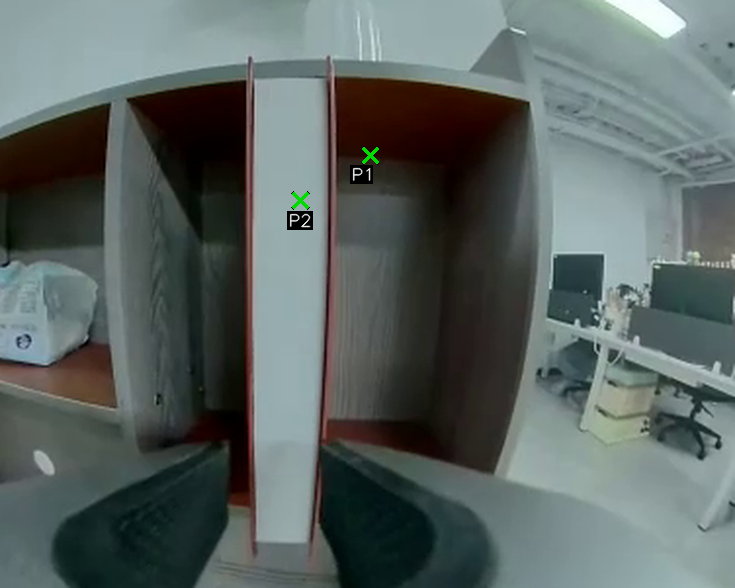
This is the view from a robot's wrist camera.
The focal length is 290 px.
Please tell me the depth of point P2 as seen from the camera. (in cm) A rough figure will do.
Approximately 11cm.

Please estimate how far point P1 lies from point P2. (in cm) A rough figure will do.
approx 17cm

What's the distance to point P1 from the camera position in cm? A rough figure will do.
I'd say 26cm.

